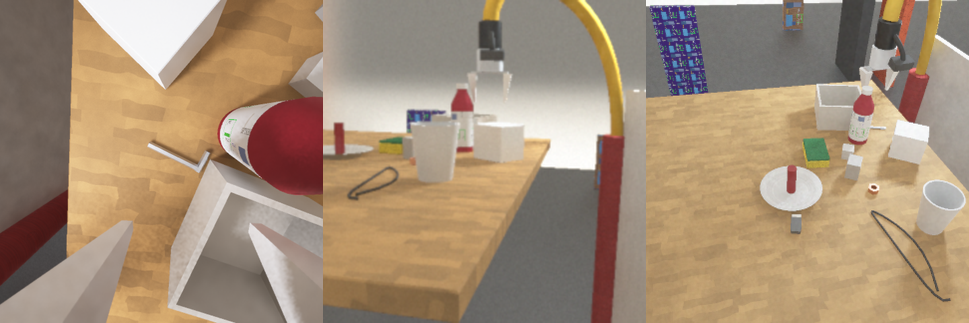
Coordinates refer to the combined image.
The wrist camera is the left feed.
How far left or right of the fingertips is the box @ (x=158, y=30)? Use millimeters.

Left by 22 mm

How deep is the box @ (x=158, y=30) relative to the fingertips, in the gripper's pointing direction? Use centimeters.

Around 4.5 cm

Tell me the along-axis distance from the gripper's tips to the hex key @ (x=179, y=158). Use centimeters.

Around 11.9 cm

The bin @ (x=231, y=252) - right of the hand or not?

Yes

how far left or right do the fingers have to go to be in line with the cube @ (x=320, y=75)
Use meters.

Right by 0.132 m

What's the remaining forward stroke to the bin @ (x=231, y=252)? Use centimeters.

Around 12.2 cm

